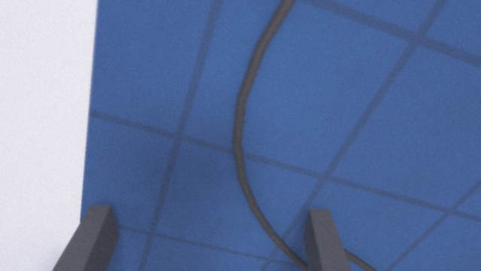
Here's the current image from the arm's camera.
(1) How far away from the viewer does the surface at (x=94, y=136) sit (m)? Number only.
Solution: 0.110
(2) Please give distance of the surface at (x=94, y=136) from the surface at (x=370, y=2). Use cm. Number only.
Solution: 9.1
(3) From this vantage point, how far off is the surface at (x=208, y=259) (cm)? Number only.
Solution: 14.9
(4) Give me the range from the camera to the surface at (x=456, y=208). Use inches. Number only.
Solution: 5.0
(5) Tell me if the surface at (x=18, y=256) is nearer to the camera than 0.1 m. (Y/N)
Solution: N.
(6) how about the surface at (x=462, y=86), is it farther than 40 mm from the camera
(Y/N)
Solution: Y.
